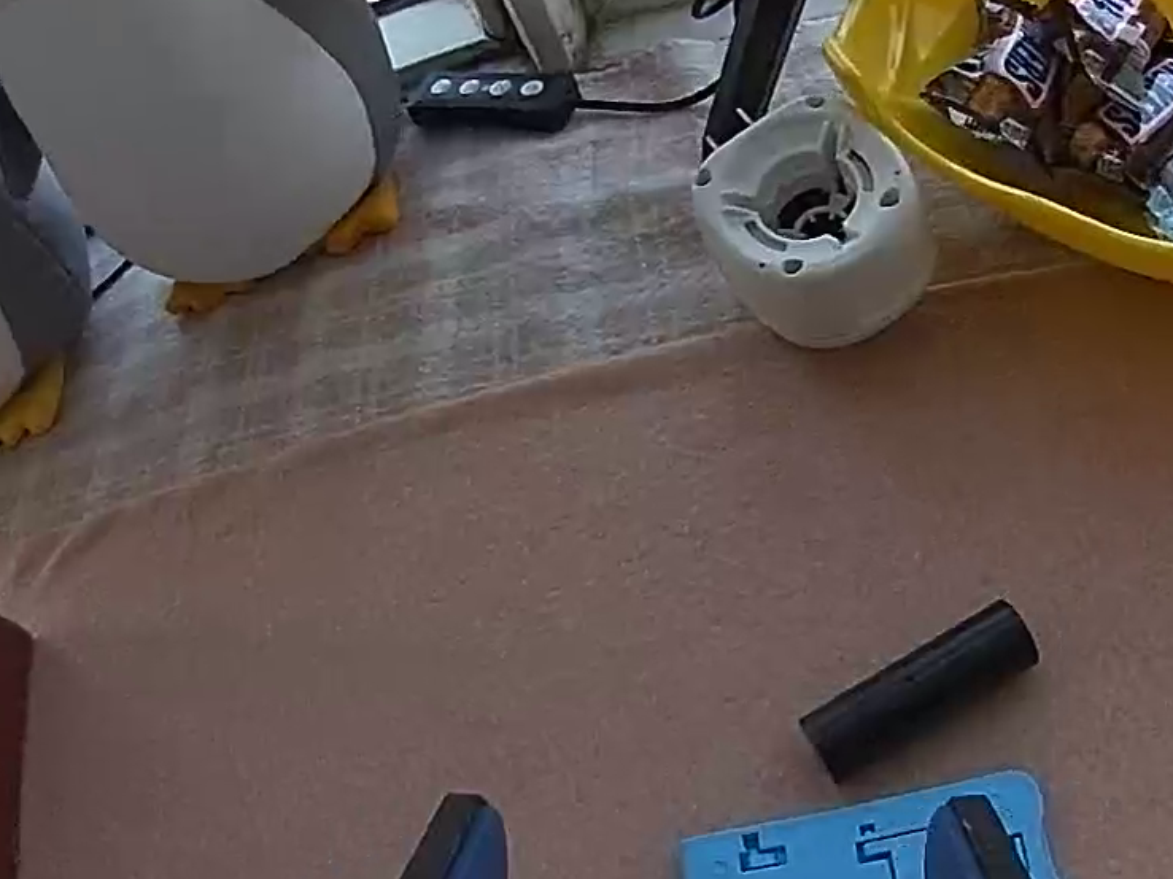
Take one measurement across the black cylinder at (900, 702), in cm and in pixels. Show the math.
Physical span ≈ 5.2 cm
Edges: (816, 754), (1027, 627)
Span in the image = √((1027 - 816)² + (754 - 627)²) = 246 px
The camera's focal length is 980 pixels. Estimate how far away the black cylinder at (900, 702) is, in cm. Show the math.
Distance from the camera = focal length · physical span / span in the image = 980 · 5.2 / 246 = 20.7 cm
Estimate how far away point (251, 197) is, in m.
0.288
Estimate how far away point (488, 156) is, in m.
0.329
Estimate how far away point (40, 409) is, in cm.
33.4
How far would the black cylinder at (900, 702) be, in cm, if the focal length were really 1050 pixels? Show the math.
Distance from the camera = focal length · physical span / span in the image = 1050 · 5.2 / 246 = 22.2 cm
